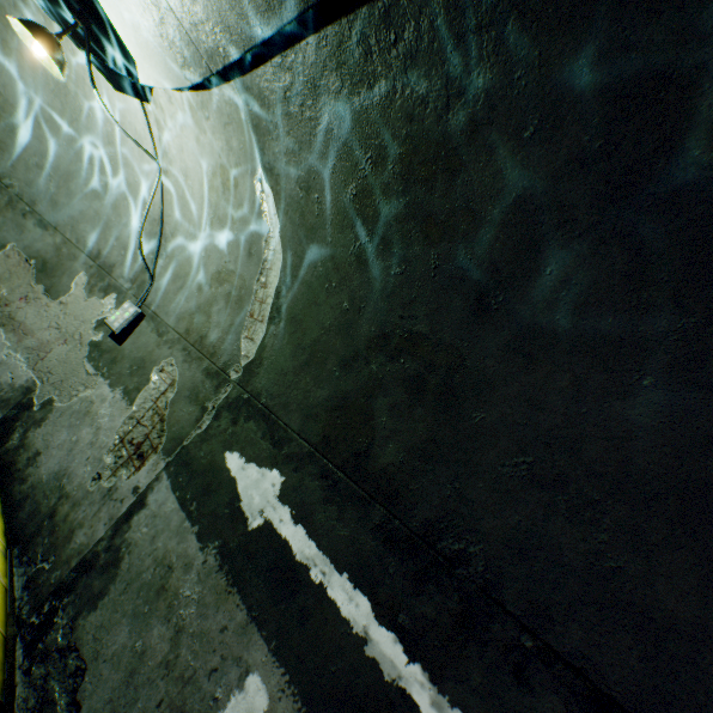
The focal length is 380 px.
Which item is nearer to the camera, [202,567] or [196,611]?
[196,611]

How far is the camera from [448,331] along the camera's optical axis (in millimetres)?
1948

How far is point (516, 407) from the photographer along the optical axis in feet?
5.46

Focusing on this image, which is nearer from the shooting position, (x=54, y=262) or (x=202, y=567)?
(x=202, y=567)

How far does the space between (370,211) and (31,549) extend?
4.21 meters

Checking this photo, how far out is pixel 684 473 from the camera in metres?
1.24

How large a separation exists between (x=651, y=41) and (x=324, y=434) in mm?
2215

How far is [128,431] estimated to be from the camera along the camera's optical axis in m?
3.90

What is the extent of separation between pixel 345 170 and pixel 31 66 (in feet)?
16.1

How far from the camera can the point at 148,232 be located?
16.1ft

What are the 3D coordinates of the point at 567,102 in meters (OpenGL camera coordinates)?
(0.73, 0.88, -1.35)

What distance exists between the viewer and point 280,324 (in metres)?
3.17

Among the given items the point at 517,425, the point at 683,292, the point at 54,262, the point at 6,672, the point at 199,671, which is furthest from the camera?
the point at 54,262

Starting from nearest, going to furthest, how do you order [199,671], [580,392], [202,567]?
[580,392], [199,671], [202,567]

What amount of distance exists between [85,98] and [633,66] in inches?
223

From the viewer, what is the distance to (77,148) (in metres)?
4.96

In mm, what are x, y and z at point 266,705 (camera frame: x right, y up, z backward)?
(-425, -1641, -1755)

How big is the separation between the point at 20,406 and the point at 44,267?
6.33 ft

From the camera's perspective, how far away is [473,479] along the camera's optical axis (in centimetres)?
174

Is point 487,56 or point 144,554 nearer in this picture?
point 487,56

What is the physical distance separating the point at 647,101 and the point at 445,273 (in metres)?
0.94

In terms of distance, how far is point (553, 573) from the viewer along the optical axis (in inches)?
56.4

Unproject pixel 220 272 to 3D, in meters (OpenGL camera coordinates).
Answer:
(-1.45, 0.89, -4.07)
